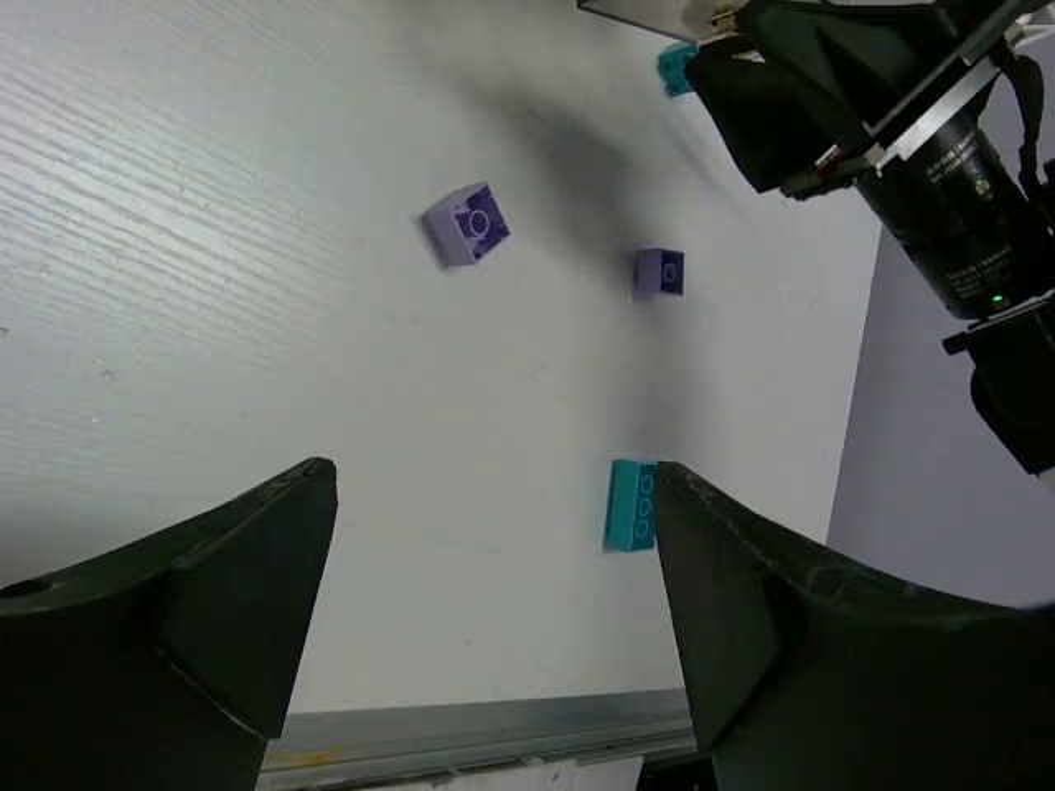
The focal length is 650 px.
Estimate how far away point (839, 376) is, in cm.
76.1
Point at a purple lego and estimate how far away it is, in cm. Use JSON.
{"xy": [467, 223], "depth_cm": 33.1}
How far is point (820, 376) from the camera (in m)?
0.720
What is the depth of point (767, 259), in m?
0.607
